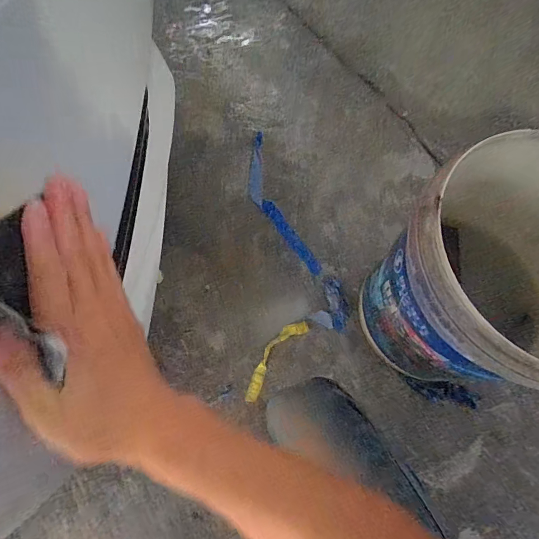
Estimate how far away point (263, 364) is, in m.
0.709
